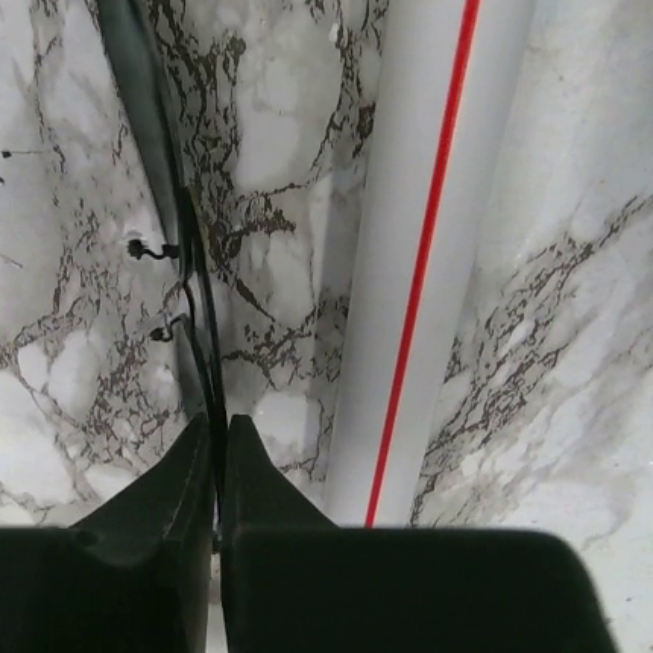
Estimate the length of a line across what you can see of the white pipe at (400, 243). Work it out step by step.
Actual size ≈ 2.4 cm
Endpoints: (361, 234), (473, 261)
Size in the image = √((473 - 361)² + (261 - 234)²) = 115 px
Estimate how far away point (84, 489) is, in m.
0.216
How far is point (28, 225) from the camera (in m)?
0.161
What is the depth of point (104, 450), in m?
0.203
